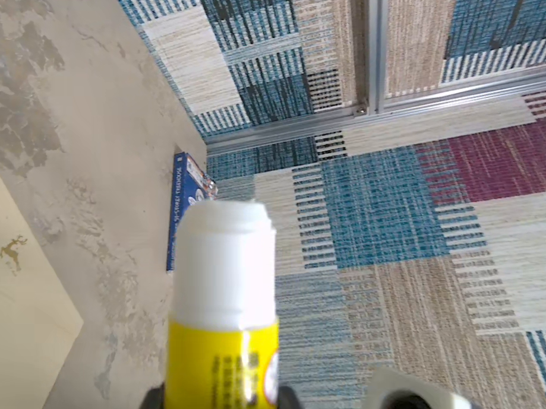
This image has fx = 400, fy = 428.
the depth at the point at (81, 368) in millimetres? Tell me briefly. About 383 millimeters from the camera.
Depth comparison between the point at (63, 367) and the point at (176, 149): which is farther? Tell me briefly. The point at (176, 149) sits farther back.
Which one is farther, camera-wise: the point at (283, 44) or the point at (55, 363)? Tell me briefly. That's the point at (283, 44).
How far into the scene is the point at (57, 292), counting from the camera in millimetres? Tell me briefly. Its depth is about 355 millimeters.
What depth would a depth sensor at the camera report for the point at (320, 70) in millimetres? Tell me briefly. It's roughly 774 millimeters from the lens.
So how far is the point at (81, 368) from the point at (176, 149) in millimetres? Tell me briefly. About 387 millimeters apart.
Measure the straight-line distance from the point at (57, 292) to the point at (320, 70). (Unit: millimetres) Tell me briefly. Roughly 601 millimeters in a straight line.
